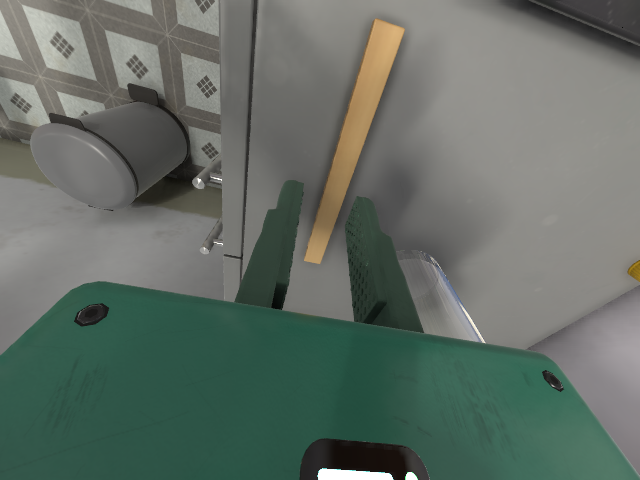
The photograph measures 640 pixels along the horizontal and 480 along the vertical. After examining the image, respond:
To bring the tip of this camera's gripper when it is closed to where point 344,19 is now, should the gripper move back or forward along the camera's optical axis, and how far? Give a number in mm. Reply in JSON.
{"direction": "back", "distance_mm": 26}

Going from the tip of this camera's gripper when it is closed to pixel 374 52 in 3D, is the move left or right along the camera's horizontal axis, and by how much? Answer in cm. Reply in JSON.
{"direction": "right", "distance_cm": 2.4}

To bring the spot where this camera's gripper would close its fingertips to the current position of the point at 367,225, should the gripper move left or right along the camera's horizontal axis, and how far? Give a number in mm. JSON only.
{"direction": "right", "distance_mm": 18}

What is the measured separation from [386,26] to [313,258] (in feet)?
0.532

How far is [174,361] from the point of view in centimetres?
3.7

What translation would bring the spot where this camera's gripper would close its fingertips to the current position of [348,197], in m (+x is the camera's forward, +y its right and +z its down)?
(0.039, 0.019, -0.005)

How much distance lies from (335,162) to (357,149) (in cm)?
1.6

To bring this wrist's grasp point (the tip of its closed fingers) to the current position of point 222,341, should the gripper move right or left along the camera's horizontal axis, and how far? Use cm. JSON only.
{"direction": "left", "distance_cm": 2.1}

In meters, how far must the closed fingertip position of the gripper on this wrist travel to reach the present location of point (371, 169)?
0.047

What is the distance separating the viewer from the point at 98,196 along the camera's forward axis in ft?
2.190

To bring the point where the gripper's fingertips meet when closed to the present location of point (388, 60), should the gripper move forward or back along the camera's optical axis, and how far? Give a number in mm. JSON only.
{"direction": "back", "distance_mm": 23}

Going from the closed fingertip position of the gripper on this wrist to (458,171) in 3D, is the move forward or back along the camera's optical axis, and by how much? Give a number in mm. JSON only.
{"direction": "forward", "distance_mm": 23}

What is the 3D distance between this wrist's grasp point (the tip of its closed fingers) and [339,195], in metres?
0.030

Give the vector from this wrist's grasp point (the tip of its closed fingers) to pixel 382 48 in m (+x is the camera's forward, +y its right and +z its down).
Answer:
(-0.026, 0.028, -0.069)

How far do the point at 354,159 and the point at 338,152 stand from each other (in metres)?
0.012

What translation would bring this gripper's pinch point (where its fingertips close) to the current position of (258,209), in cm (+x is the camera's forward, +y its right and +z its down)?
(4.8, -5.5, 0.3)

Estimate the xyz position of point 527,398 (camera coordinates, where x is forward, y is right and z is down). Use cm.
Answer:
(4.7, 4.3, 3.2)

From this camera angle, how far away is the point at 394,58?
120 millimetres

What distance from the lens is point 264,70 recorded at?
132 mm

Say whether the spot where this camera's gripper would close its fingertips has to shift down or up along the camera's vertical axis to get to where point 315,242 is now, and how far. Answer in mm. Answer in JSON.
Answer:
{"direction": "down", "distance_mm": 31}
